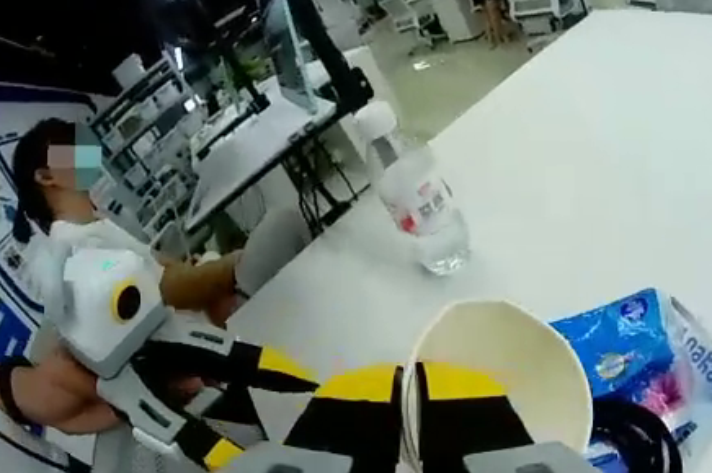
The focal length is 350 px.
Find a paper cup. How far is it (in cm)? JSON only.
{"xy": [490, 336], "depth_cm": 11.9}
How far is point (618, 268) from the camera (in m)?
0.249
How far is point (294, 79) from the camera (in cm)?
48.1
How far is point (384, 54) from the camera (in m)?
4.595
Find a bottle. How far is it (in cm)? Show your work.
Location: (410, 186)
Endpoints: (382, 202), (439, 172)
Size in pixels = sqrt((439 - 382)^2 + (202 - 172)^2) = 64 px
Actual size ≈ 5.2 cm
Depth = focal length * actual size / size in pixels = 350 * 5.2 / 64 = 28.4 cm
